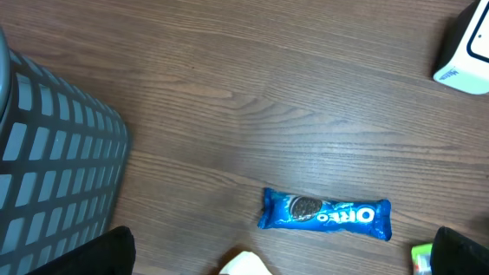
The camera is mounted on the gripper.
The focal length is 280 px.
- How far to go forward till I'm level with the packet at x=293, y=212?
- 242 millimetres.
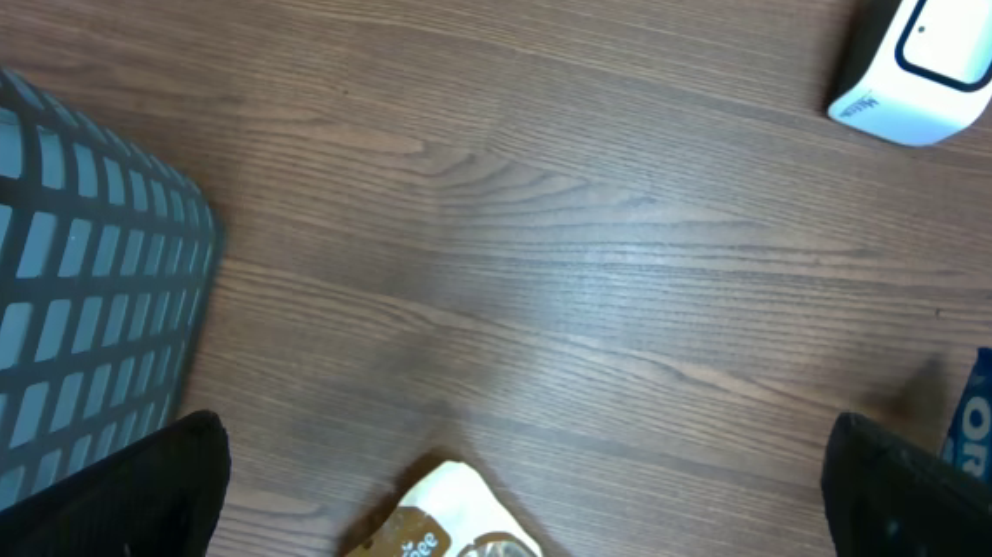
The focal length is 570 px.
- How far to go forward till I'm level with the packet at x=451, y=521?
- 200 millimetres.
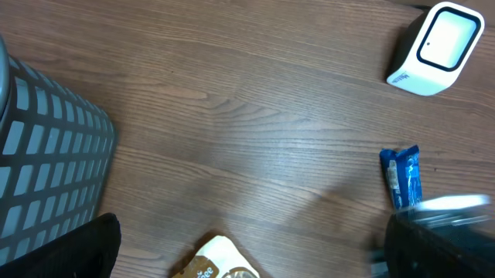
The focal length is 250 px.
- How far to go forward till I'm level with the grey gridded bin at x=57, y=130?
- 150 millimetres.
